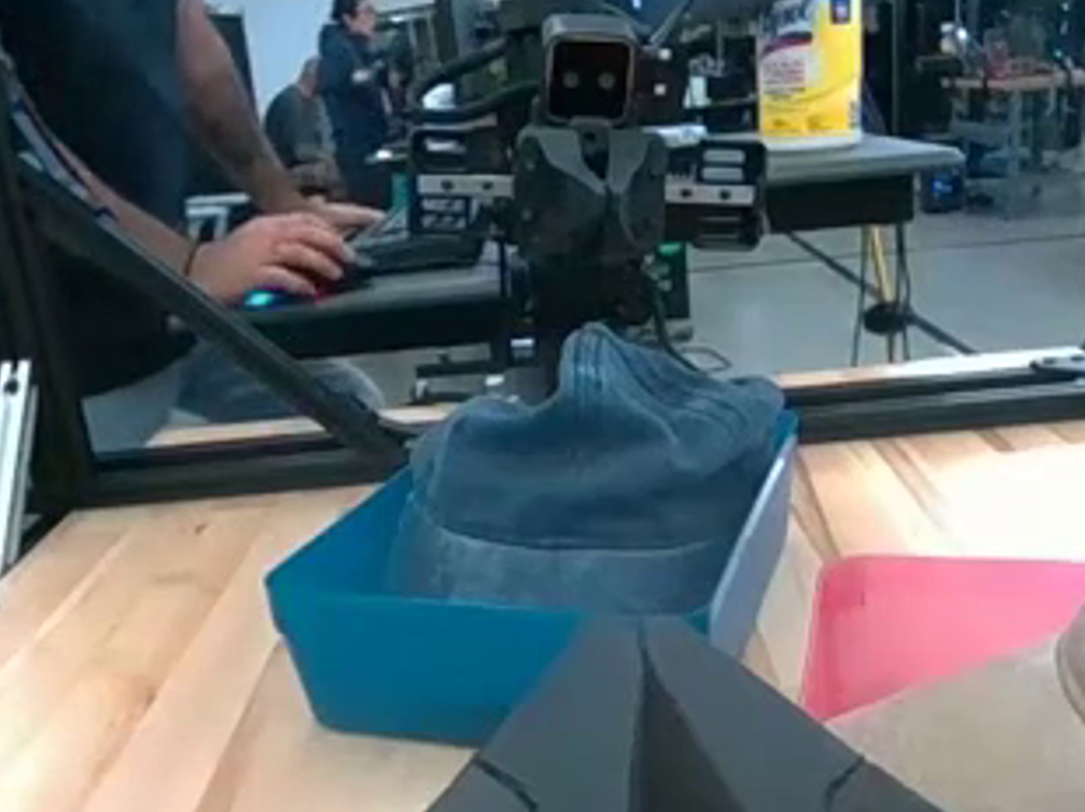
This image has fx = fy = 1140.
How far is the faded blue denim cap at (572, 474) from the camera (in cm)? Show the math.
Physical size ≈ 15.7 cm
Opposite edges: (419, 443), (748, 511)
Size in the image = √((748 − 419)² + (511 − 443)²) = 336 px
Distance from the camera = focal length × physical size / size in the image = 1140 × 15.7 / 336 = 53.3 cm
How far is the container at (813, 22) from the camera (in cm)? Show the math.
Physical size ≈ 10.2 cm
Opposite edges: (761, 38), (862, 38)
Size in the image = 862 − 761 = 101 px
Distance from the camera = focal length × physical size / size in the image = 1140 × 10.2 / 101 = 115.1 cm
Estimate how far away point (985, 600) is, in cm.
41.5
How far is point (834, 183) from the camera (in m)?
1.07
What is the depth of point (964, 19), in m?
5.11
